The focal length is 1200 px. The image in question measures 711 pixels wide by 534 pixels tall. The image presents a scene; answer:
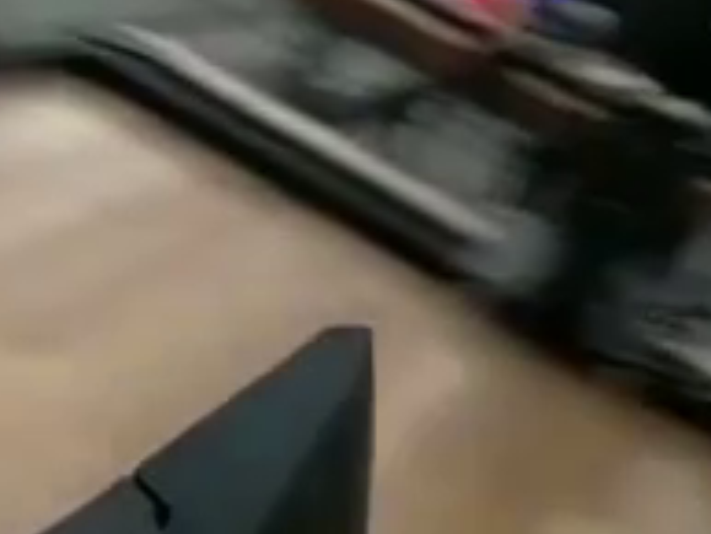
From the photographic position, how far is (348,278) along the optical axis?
710 millimetres

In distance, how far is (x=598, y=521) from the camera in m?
0.580

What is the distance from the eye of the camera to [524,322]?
76.3 cm

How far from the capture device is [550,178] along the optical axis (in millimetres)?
755

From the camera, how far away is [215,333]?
0.571m

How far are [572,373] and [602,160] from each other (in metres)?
0.134

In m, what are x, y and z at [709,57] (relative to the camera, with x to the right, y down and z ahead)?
(0.191, -0.113, 0.624)

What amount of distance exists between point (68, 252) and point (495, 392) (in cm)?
24.1

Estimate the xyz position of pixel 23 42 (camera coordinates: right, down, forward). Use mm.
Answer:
(-206, -142, 765)

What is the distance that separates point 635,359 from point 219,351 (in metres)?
0.313

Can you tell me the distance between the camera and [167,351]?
0.536 m

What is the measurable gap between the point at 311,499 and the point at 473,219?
0.802m

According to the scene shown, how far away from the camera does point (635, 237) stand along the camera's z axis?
2.407ft

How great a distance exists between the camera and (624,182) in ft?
2.361

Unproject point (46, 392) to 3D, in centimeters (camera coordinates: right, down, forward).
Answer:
(-11.5, 4.6, 46.7)

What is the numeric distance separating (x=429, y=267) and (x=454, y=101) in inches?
41.61

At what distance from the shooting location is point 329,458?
0.084 metres
